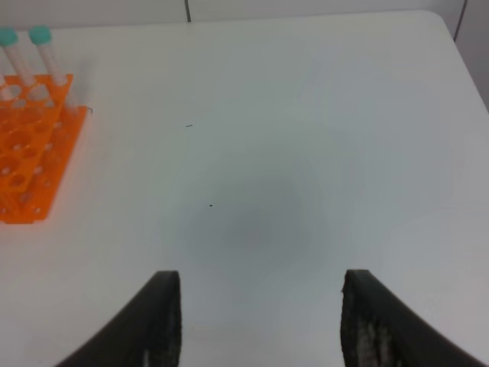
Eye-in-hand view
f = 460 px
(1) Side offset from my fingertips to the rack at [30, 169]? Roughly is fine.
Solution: 19 centimetres left
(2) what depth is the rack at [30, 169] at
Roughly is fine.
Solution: 44 centimetres
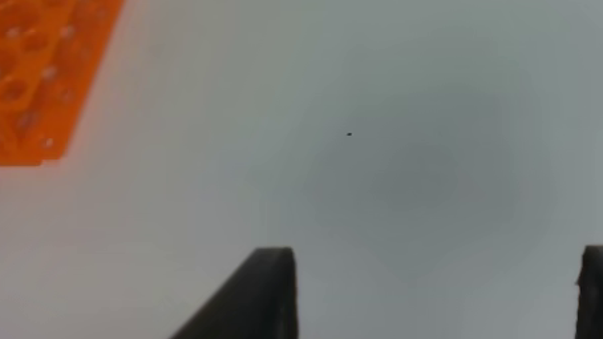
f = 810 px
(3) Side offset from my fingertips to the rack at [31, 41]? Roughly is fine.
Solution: 20 centimetres left
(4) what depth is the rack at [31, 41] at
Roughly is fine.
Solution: 45 centimetres
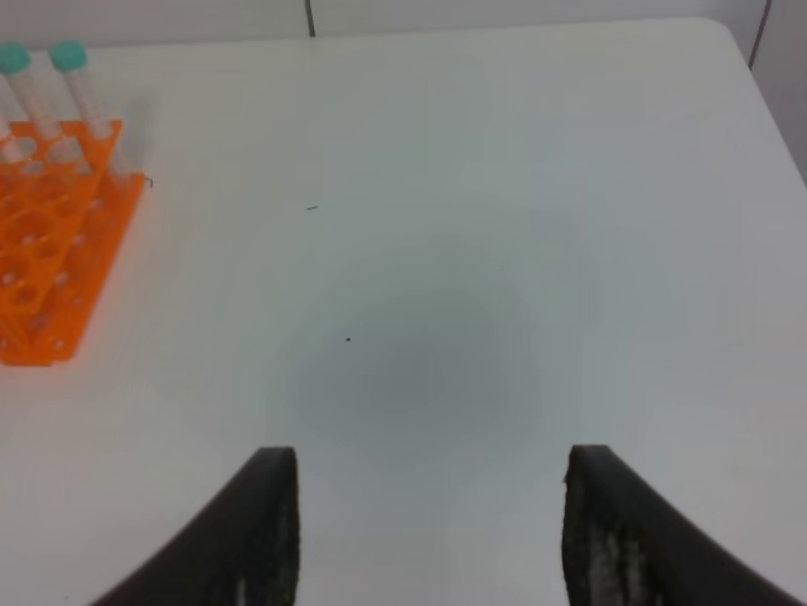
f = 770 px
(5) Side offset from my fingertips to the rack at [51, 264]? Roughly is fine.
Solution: 20 centimetres left
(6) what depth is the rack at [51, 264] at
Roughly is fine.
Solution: 44 centimetres
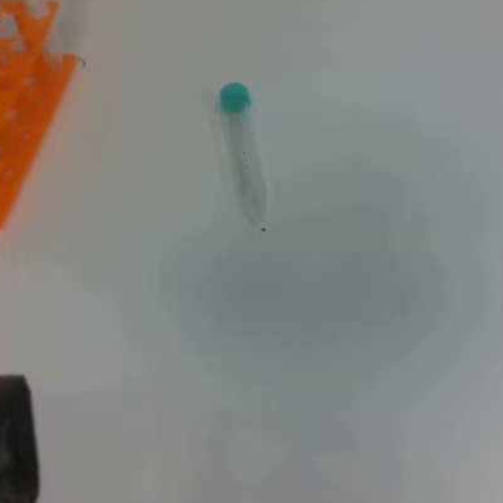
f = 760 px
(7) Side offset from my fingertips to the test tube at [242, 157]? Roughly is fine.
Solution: 2 centimetres left
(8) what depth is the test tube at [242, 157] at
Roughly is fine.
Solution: 51 centimetres
